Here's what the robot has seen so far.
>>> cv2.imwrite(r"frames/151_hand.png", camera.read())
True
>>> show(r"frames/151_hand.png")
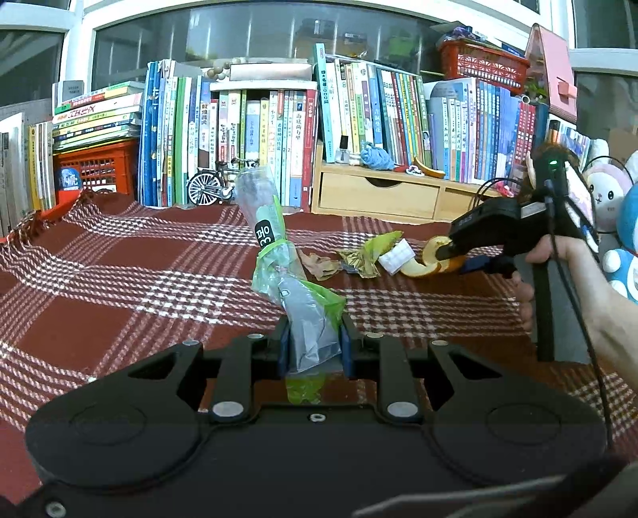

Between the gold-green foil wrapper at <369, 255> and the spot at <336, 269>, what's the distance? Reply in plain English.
About 4.7 cm.
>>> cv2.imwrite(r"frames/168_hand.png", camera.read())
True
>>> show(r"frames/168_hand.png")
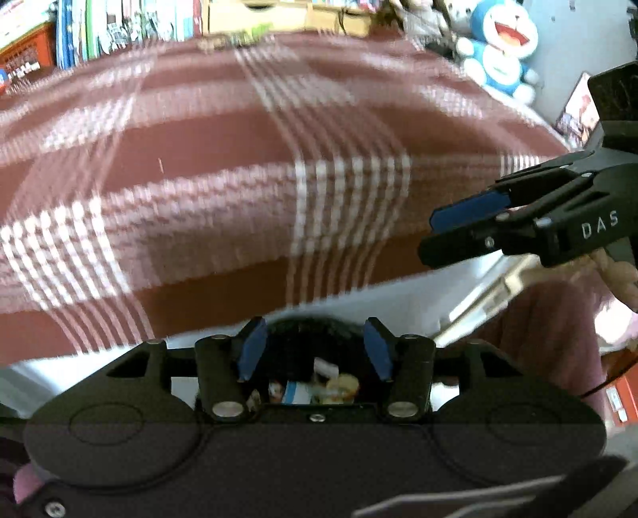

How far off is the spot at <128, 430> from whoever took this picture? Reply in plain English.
4.3 cm from the camera.
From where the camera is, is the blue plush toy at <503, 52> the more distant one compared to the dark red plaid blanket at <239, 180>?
yes
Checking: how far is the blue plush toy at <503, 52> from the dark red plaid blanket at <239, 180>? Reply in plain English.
About 62.1 cm.
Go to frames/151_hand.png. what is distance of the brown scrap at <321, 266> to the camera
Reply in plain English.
Maybe 32.5 cm.
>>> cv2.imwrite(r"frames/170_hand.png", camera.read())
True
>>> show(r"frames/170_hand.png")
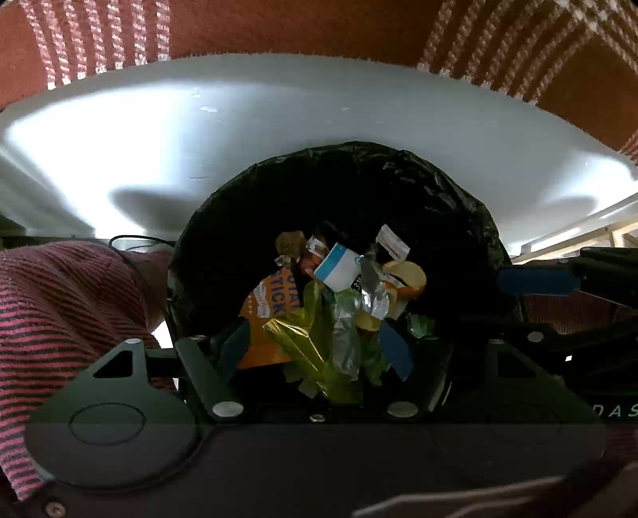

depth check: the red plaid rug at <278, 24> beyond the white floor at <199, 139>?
no
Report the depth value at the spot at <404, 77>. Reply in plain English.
It's about 18.5 cm away.
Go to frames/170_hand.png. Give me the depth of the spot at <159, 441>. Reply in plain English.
Looks like 4.5 cm.
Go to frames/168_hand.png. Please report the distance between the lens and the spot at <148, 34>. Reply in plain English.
Maybe 44.4 cm.
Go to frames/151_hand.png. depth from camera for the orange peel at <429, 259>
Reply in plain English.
Roughly 33.9 cm from the viewpoint.
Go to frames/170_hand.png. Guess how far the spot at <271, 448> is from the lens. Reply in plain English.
Its depth is about 4.8 cm.
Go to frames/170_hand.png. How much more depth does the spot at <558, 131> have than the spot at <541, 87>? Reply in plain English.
The spot at <558, 131> is 9.0 cm farther back.
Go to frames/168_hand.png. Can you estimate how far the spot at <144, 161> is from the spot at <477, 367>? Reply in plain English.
About 20.1 cm, straight-line.
